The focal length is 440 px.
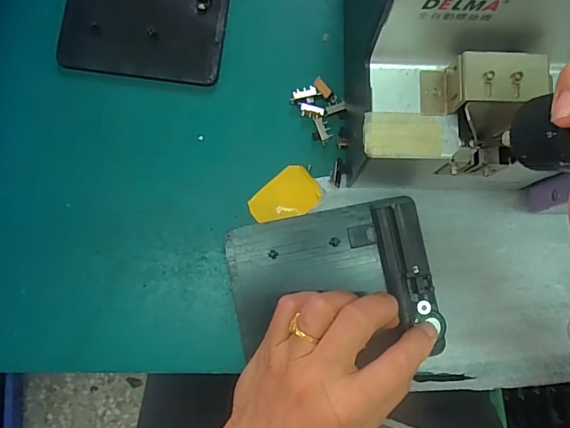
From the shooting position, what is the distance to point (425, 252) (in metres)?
0.303

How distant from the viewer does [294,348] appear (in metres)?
0.250

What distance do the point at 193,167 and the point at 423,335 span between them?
19.1cm

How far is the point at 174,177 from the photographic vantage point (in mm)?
318

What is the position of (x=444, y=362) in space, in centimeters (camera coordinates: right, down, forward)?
(11.0, 10.2, 29.2)

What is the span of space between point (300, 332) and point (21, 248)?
19.8cm

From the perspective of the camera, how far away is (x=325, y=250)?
303 mm

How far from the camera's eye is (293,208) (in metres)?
0.309

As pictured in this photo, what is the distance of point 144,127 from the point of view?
1.052 ft

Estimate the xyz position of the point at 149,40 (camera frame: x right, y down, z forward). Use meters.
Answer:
(-0.094, -0.121, 0.326)

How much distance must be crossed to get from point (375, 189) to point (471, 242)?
77 millimetres

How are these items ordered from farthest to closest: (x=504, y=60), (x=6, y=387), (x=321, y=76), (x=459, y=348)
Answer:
(x=6, y=387), (x=321, y=76), (x=459, y=348), (x=504, y=60)

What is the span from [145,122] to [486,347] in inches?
11.17

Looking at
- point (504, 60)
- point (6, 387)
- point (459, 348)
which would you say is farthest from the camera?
point (6, 387)

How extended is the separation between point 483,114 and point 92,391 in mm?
1032

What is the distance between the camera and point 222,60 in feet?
1.072

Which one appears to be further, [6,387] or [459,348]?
[6,387]

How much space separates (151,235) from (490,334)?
0.799 feet

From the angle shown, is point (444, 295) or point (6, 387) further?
point (6, 387)

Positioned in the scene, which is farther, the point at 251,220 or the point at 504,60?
the point at 251,220

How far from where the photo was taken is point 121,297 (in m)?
0.308

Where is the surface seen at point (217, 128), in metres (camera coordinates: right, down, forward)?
(-0.046, -0.060, 0.321)

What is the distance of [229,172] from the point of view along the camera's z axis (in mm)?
316
